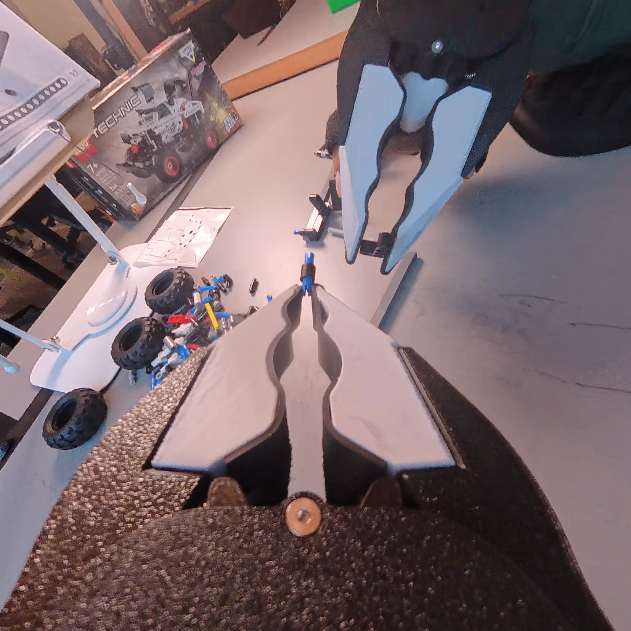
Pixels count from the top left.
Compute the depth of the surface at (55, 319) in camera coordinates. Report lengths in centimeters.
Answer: Estimated at 44.6cm.
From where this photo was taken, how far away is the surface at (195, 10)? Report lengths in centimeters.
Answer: The camera is 245.4cm from the surface at (195, 10).
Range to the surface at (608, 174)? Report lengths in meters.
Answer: Close to 0.224m.
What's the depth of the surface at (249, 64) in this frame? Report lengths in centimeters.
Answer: It's 64.8cm away.
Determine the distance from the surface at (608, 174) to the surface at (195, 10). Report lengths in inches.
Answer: Straight line: 133.4in.
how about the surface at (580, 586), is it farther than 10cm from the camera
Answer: no
